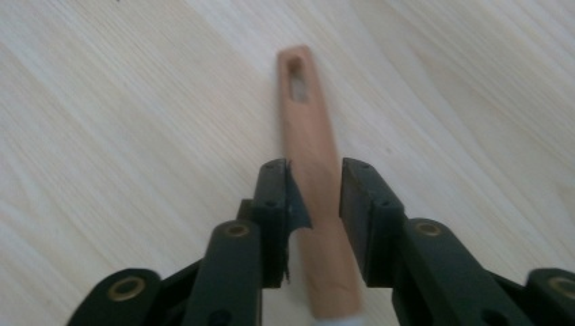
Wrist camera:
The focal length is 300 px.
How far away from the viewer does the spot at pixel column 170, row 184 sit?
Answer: 0.143 m
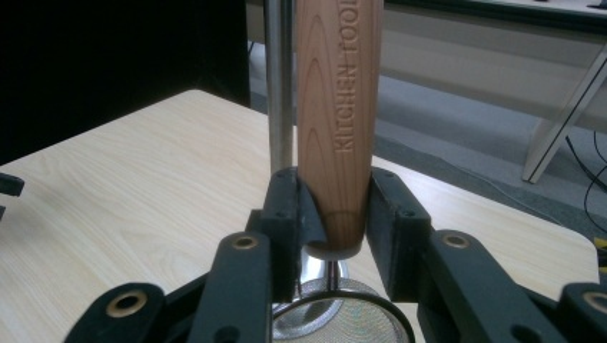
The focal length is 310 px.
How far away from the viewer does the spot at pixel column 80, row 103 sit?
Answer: 1.114 m
